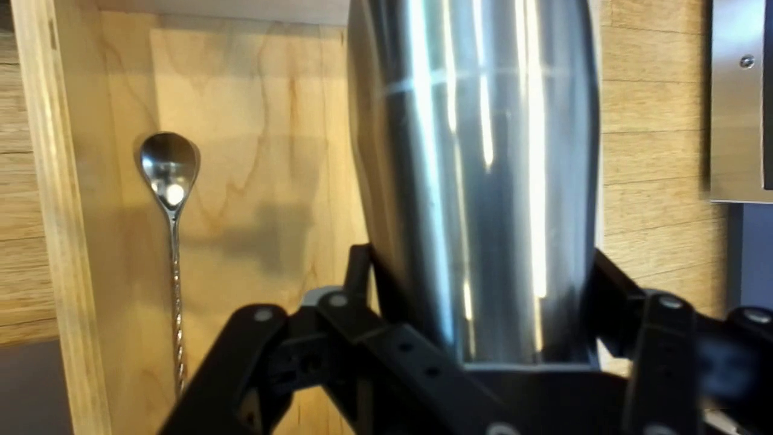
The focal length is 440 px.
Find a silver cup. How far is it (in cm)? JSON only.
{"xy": [473, 83], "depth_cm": 12.1}
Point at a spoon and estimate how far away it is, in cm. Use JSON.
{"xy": [167, 150], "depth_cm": 23.2}
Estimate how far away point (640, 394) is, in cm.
7.8
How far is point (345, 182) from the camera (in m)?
0.284
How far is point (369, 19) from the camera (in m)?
0.130
